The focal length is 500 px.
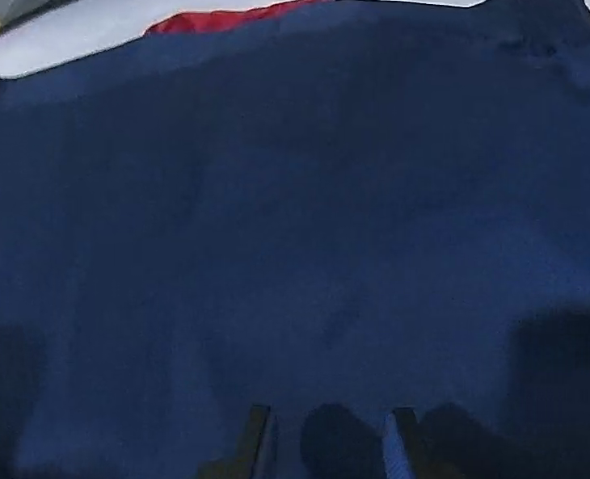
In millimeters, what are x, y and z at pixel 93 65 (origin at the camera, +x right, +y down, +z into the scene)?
(-163, -144, 362)

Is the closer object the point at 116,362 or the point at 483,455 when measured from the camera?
the point at 483,455

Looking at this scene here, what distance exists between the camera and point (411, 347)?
0.171 metres

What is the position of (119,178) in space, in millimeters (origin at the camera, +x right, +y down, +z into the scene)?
(-99, -36, 266)

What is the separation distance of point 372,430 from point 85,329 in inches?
5.24

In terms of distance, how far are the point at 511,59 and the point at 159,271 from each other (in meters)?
0.216

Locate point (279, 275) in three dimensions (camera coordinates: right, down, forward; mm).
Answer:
(-6, 15, 200)

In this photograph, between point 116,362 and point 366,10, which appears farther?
point 366,10

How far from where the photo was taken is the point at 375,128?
23.1 cm

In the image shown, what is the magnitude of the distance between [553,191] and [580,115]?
0.189 feet

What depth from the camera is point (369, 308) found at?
183 millimetres

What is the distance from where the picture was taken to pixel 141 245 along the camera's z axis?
229 millimetres

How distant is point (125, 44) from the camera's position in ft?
1.197

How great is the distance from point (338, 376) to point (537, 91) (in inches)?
7.00

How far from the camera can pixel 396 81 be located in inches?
9.82

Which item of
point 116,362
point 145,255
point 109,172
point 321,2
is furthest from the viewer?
point 321,2

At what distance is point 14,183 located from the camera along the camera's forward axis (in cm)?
29.7

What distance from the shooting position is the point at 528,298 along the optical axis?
0.167 meters

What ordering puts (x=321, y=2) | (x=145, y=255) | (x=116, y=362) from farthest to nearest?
(x=321, y=2) → (x=145, y=255) → (x=116, y=362)

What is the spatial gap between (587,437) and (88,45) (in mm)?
520

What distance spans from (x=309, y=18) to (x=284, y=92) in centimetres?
7.9

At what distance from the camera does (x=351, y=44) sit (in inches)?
10.99

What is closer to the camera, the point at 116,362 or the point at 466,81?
the point at 116,362
